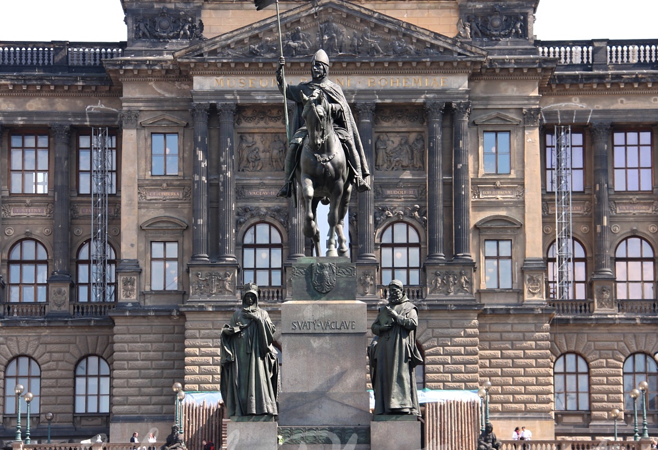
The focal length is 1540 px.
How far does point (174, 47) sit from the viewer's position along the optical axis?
213 feet

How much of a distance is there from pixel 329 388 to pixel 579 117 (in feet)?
146

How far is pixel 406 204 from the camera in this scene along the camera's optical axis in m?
64.4

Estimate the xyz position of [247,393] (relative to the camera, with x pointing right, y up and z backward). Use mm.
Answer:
(-1354, -2791, -25410)

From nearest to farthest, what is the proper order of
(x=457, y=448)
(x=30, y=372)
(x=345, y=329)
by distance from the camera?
(x=345, y=329) → (x=457, y=448) → (x=30, y=372)

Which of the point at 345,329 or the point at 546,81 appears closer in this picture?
the point at 345,329

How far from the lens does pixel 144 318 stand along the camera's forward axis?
6352cm

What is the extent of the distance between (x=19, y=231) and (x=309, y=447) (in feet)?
146

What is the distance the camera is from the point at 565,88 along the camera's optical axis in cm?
6758

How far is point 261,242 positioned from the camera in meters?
64.7

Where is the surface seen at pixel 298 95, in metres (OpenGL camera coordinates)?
(-0.53, 2.25, -26.71)

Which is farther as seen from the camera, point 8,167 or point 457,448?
point 8,167

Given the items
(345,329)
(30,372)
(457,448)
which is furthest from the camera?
(30,372)

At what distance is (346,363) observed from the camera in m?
25.6

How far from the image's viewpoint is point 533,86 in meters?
65.1

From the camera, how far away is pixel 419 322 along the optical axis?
207ft

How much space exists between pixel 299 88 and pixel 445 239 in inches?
1479

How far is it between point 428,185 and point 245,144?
7887 mm

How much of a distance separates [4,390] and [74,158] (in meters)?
10.6

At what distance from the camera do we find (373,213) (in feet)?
210

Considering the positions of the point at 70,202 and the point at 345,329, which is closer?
the point at 345,329

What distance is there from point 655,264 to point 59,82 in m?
27.4

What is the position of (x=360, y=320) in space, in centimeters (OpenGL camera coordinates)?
(53, -159, -2568)
